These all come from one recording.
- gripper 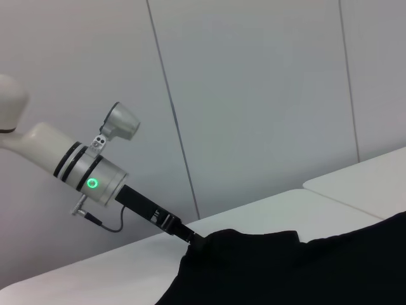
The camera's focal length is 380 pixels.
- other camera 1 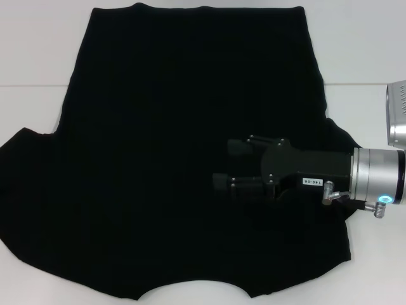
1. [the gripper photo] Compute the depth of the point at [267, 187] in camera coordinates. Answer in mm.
Close to 866 mm.
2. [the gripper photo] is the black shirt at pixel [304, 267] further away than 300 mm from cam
yes
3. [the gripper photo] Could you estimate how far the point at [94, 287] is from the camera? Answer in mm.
Somewhere near 584 mm.
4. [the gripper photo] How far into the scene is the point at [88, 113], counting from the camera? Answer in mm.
About 735 mm from the camera.
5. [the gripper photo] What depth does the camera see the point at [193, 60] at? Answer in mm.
Looks like 767 mm.
